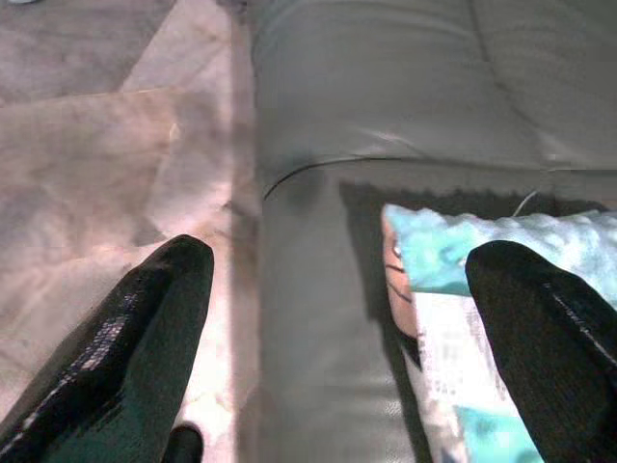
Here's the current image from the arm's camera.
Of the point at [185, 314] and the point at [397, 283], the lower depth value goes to the point at [185, 314].
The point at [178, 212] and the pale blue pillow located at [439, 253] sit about 62.0cm from each other.
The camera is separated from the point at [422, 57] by 34.9cm.
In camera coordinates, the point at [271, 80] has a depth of 36.9cm.
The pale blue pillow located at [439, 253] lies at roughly 22.4cm from the camera.
